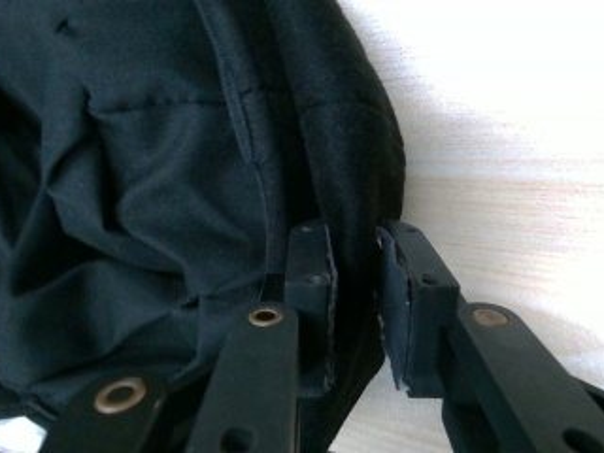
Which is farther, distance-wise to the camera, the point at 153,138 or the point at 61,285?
the point at 61,285

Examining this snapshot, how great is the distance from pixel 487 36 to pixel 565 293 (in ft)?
0.27

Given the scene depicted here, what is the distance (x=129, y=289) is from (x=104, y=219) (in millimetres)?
28

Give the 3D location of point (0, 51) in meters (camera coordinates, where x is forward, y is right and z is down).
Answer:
(0.144, -0.103, -0.060)

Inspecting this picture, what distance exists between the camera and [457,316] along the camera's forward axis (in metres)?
0.07

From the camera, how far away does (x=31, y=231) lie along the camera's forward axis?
0.14 meters

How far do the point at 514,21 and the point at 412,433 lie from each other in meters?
0.14

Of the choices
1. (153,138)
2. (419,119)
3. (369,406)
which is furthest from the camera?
(369,406)

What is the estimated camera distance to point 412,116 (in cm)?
13.8

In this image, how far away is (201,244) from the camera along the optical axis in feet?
0.34

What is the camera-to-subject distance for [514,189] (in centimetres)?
12.7

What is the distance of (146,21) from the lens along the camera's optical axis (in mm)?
113

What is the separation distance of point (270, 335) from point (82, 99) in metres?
0.10

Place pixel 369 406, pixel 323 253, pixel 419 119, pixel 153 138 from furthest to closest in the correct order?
pixel 369 406 → pixel 419 119 → pixel 153 138 → pixel 323 253

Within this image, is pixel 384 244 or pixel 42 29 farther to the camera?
pixel 42 29

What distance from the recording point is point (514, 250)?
12.9 cm

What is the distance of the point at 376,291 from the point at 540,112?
79mm

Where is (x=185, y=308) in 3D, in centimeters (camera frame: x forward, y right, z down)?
(12.6, -3.5, 2.5)

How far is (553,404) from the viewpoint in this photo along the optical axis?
5.1cm

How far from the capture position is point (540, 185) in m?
0.12

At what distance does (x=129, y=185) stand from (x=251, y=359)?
0.275ft

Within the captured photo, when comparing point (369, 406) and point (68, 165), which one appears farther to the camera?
point (369, 406)

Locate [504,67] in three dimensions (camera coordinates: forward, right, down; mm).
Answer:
(124, 63, -49)
